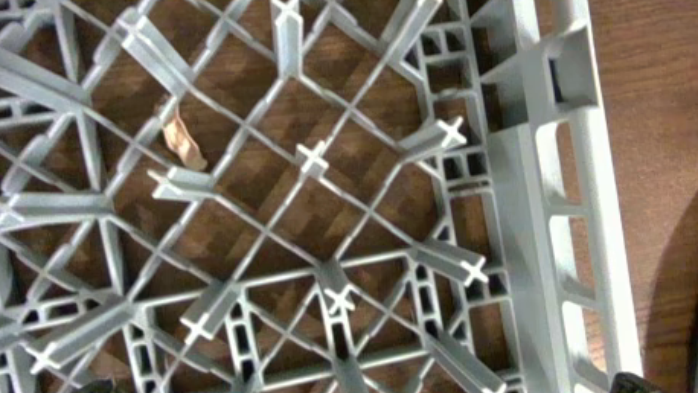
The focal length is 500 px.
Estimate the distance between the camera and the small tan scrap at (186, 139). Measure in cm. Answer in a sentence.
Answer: The camera is 26.4 cm from the small tan scrap at (186, 139).
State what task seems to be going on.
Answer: Possibly picking a small scrap out of a rack.
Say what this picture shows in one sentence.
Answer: The picture shows a close view into a grey plastic lattice rack on a brown wood-grain surface, with a small crumpled tan scrap in it.
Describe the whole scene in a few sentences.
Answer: A pale grey plastic rack with a diagonal lattice base and upright prongs sits on a brown wood-grain surface. A small, crumpled tan scrap lies among the lattice toward the upper left. The rack's raised side wall runs down the right, with bare wood-grain surface beyond it.
